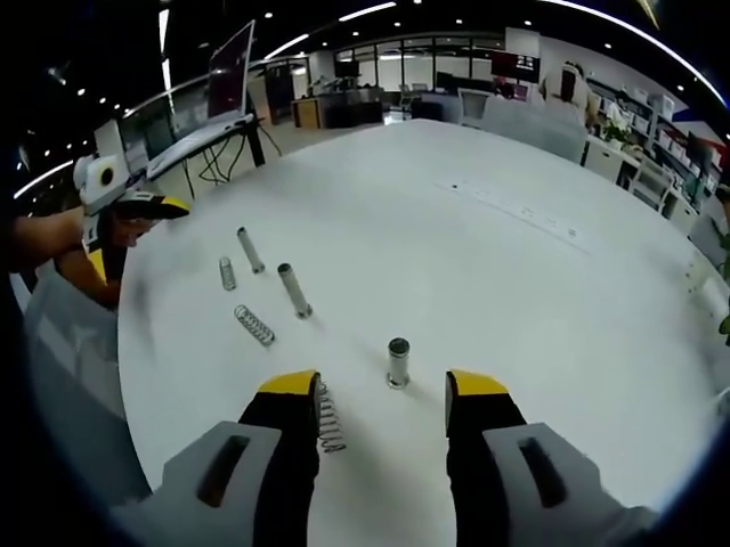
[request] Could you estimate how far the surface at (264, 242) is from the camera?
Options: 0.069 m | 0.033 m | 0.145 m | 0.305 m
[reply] 0.305 m
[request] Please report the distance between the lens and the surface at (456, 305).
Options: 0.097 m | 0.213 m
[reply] 0.213 m
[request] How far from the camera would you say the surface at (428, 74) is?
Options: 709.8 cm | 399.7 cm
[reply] 399.7 cm
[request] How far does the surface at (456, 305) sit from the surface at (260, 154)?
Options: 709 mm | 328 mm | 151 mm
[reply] 709 mm
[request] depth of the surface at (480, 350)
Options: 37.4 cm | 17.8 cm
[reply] 17.8 cm
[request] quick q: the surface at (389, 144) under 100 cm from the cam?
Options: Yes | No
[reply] Yes
